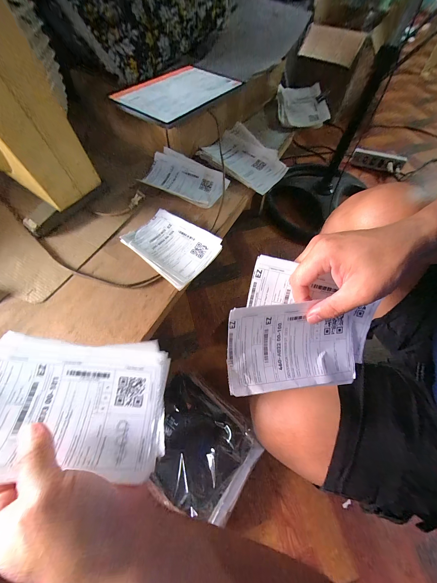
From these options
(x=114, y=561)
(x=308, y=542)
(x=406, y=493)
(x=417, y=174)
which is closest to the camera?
(x=114, y=561)

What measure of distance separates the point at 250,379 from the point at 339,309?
11.7 cm

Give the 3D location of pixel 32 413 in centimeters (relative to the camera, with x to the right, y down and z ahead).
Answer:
(-16.0, 10.6, 18.4)

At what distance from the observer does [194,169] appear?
44.4 centimetres

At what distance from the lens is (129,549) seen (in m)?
0.126

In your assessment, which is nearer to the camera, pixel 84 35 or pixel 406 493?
pixel 406 493

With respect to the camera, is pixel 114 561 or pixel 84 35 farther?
pixel 84 35

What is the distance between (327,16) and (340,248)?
1.837 meters

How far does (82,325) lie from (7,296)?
136mm

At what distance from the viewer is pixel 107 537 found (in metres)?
0.125

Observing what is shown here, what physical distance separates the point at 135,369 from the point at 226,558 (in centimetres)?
15.6

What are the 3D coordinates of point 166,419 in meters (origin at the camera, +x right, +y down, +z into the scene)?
(-0.130, 0.322, 0.534)

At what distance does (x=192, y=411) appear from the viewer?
1.759 feet

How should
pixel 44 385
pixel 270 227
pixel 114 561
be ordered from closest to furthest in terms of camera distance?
pixel 114 561
pixel 44 385
pixel 270 227

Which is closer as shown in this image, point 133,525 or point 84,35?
point 133,525

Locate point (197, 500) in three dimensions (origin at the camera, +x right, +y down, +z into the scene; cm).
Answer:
(-4.5, 43.8, 44.7)

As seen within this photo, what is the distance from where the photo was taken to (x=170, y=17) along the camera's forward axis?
0.483 meters

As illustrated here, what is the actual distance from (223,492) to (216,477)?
32mm

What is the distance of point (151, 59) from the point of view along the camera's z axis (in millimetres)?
461

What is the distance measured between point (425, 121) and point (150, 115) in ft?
6.055

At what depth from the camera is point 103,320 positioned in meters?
0.323

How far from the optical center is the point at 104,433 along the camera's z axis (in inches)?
7.27

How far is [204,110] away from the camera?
41.3 centimetres
